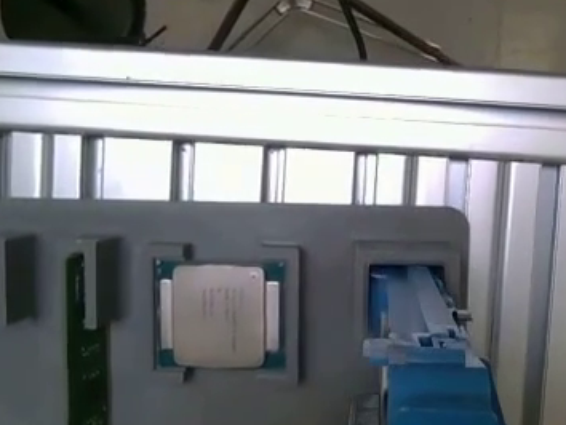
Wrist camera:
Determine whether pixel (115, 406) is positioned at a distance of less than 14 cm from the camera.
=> No
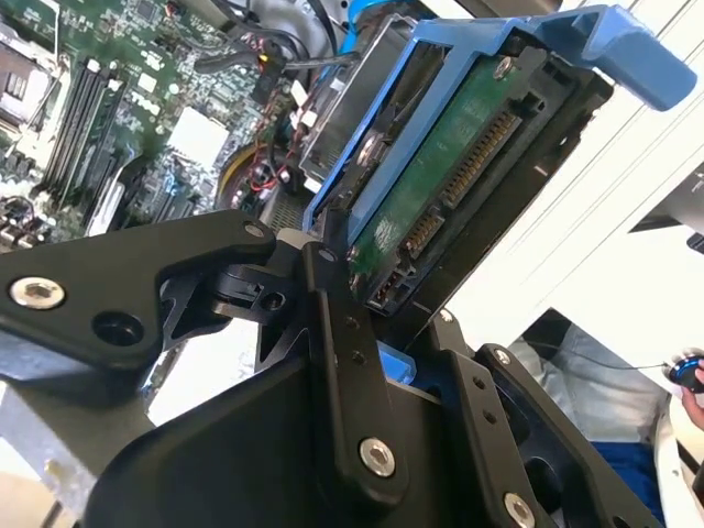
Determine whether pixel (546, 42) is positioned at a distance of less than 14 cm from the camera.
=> Yes
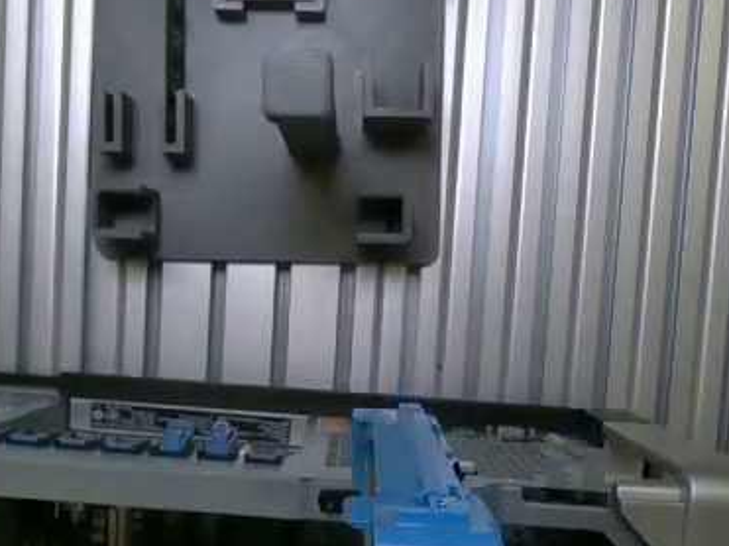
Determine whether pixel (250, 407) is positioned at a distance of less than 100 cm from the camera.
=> Yes
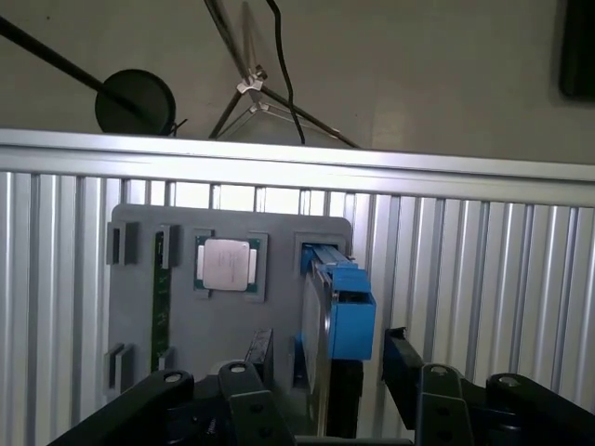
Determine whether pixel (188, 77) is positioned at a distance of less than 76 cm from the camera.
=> No
